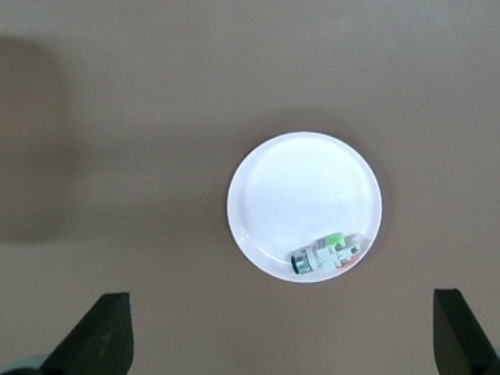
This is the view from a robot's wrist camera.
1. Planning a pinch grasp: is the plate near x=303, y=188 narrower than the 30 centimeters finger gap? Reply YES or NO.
YES
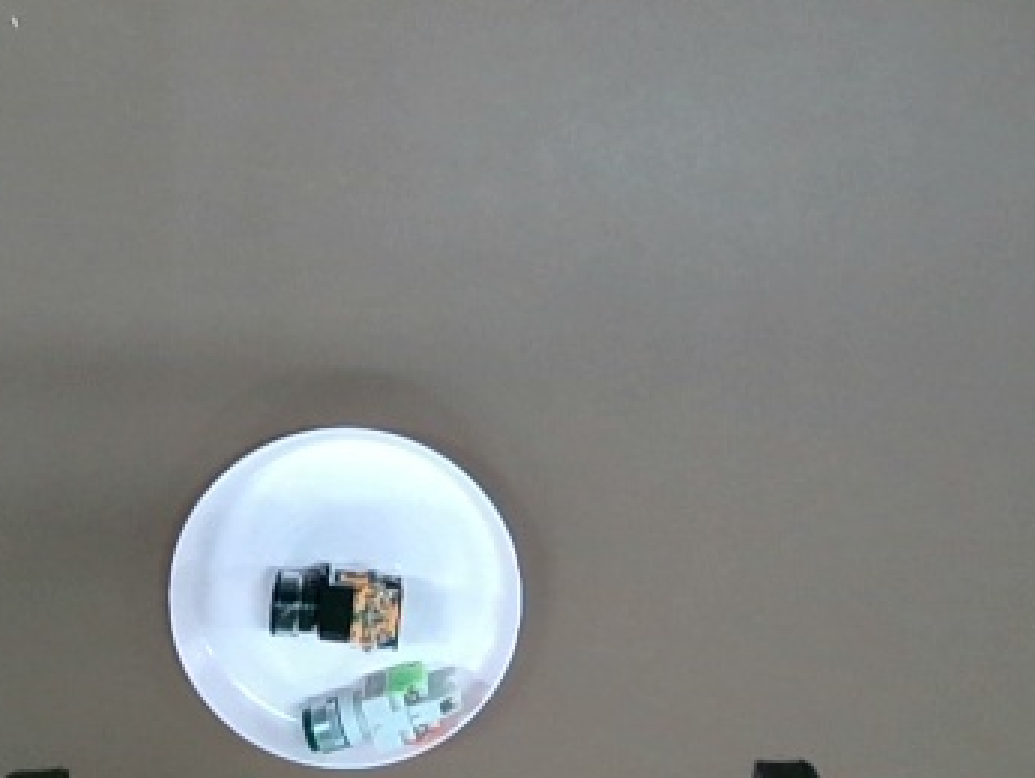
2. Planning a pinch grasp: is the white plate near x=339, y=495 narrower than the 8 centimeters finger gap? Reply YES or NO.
NO
